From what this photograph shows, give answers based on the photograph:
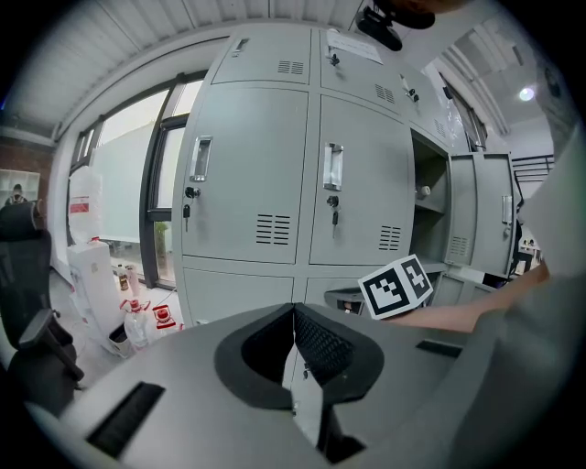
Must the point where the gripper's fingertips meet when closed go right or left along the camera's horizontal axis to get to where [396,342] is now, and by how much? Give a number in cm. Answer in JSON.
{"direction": "right", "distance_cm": 4.4}

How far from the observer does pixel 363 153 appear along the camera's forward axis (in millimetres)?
279

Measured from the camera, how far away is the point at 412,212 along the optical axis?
310 mm

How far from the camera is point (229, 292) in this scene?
0.29 meters

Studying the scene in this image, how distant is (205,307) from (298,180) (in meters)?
0.37

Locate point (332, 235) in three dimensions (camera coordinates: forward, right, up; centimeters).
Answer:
(29.5, 8.8, 0.0)

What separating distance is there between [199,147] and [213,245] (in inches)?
8.88

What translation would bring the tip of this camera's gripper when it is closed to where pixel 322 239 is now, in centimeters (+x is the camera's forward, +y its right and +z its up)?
(18.4, 5.8, 4.5)

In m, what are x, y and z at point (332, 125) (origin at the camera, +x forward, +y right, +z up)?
(0.264, 0.094, 0.258)

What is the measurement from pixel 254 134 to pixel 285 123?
7.3 cm

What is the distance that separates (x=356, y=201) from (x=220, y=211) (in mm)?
297

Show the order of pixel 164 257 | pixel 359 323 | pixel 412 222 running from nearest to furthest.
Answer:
1. pixel 359 323
2. pixel 412 222
3. pixel 164 257

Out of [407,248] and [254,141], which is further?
[407,248]

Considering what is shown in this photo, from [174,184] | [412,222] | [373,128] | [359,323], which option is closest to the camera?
[359,323]

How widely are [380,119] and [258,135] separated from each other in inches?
12.89

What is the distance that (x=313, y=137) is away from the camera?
0.27 meters

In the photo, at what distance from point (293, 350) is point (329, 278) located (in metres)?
0.25

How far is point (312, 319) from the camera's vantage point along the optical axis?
82mm

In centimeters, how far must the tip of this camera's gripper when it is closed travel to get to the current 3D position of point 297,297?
21.4

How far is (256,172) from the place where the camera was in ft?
0.87

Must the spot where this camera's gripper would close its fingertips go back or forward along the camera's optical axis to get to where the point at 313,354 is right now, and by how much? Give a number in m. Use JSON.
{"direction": "back", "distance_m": 0.033}

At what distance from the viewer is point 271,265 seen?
28.9 centimetres

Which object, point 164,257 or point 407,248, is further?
point 164,257

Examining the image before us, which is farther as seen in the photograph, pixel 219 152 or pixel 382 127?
pixel 382 127

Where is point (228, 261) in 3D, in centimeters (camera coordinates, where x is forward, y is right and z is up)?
(28.0, -13.8, -5.6)

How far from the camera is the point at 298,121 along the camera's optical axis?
25.7 cm

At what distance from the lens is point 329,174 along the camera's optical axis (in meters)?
0.28
